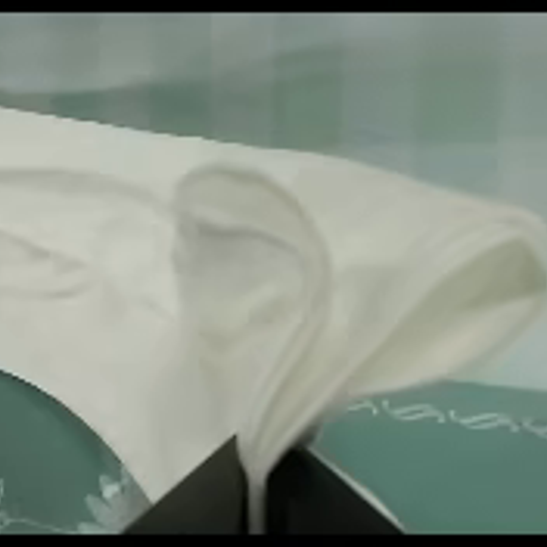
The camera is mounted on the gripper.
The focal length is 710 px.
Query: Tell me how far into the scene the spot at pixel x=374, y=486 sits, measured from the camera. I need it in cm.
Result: The camera is 37.6 centimeters from the spot at pixel x=374, y=486.
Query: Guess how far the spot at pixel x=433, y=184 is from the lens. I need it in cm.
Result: Roughly 36.1 centimeters.
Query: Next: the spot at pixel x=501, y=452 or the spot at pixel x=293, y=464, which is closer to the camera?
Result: Closer: the spot at pixel x=293, y=464
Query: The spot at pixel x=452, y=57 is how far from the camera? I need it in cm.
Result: Roughly 35.5 centimeters from the viewpoint.
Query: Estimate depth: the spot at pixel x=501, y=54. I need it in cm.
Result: About 34.5 centimeters.
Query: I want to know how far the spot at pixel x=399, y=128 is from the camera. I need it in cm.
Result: The camera is 36.7 centimeters from the spot at pixel x=399, y=128.
